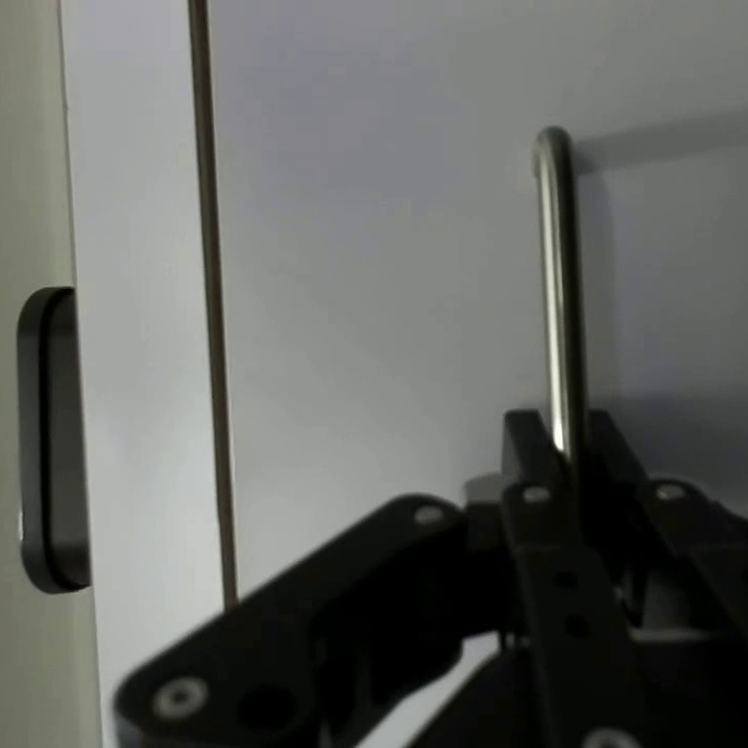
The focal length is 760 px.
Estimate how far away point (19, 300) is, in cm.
86.1
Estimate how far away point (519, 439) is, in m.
0.151
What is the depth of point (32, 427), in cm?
44.0
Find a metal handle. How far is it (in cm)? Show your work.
Location: (556, 281)
Edge pixels: (551, 127), (574, 468)
Size in pixels = sqrt((574 - 551)^2 + (468 - 127)^2) = 342 px
Physical size ≈ 7.9 cm
Depth = focal length * physical size / size in pixels = 760 * 7.9 / 342 = 17.6 cm
